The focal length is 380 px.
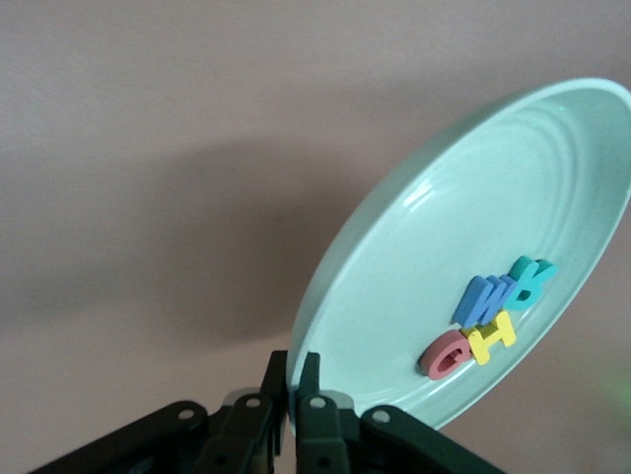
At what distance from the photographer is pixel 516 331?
0.761 ft

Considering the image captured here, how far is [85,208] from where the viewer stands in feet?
1.014

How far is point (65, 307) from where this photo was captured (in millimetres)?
331

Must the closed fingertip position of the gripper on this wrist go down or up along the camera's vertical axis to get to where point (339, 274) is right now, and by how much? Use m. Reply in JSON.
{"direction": "up", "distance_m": 0.053}

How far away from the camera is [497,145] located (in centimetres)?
14.7

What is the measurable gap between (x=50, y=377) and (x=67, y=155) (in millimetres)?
206

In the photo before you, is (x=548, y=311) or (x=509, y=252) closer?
(x=509, y=252)

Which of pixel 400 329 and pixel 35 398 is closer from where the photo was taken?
pixel 400 329

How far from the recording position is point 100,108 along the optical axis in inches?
11.40

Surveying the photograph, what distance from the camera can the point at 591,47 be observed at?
0.368 metres

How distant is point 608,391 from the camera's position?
565 mm

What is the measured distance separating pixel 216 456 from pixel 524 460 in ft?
2.143

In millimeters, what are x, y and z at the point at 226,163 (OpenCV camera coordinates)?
(-79, -66, 325)

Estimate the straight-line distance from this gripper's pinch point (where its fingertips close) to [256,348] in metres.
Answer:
0.241

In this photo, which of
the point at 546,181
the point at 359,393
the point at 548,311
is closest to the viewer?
the point at 546,181

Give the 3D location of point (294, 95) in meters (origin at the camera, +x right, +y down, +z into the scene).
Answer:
(-0.020, -0.122, 0.319)

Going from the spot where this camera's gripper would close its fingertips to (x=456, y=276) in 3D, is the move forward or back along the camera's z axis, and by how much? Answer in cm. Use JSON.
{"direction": "forward", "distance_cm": 2.5}

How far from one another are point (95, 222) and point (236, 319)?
0.500 feet

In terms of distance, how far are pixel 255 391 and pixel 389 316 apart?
0.257 ft

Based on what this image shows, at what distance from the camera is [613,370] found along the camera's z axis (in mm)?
550

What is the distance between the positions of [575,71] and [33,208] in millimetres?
504

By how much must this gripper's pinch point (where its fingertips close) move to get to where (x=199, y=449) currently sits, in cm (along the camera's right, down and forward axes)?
(-2.3, -0.3, -5.7)

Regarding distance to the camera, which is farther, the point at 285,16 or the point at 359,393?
the point at 285,16

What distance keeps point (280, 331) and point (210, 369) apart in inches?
3.21

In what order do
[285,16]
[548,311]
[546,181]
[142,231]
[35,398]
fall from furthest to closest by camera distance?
1. [35,398]
2. [142,231]
3. [285,16]
4. [548,311]
5. [546,181]

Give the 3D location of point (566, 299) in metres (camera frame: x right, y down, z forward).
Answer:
(0.145, 0.034, 0.221)

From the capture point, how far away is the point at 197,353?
37.9 cm
